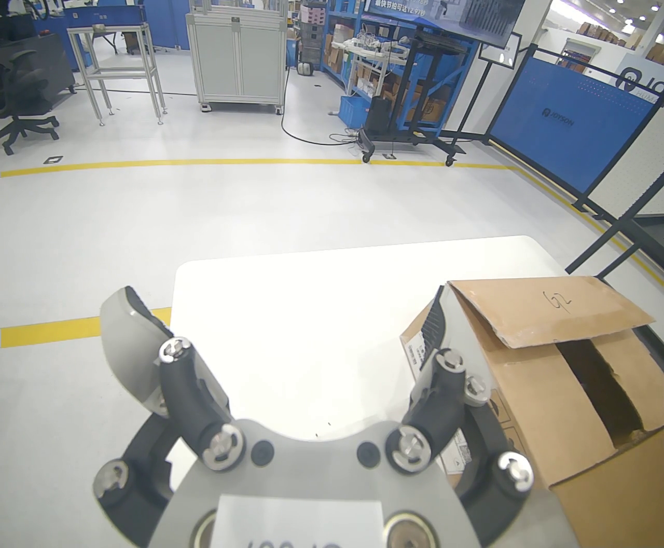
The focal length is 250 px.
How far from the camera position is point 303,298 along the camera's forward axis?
0.478 metres

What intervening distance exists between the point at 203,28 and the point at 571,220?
400.8 cm

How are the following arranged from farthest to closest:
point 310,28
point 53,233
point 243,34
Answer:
point 310,28 → point 243,34 → point 53,233

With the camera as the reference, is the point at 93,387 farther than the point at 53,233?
No

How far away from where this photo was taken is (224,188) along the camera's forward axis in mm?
1785

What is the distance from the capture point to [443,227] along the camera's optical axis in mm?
1831

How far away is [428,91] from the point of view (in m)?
2.424

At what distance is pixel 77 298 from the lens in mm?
1075

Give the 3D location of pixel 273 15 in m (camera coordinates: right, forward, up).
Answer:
(-0.437, 2.302, 2.624)

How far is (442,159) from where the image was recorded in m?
2.694

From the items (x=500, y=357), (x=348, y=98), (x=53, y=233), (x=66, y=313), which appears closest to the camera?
(x=500, y=357)

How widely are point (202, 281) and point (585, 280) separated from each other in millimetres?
667

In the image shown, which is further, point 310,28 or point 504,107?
point 310,28

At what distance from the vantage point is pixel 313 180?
6.606ft

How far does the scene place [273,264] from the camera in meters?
0.522

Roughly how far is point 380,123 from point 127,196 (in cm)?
226.0

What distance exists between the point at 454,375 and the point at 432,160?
309.8 centimetres

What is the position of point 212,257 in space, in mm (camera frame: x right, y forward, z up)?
(-567, 1339, 112)

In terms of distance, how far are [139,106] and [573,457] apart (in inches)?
154.59

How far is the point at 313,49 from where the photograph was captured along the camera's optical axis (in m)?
4.827

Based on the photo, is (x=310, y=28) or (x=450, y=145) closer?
(x=450, y=145)

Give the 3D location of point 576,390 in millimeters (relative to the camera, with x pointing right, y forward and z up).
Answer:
(292, 256, -126)

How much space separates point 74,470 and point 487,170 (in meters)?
3.764
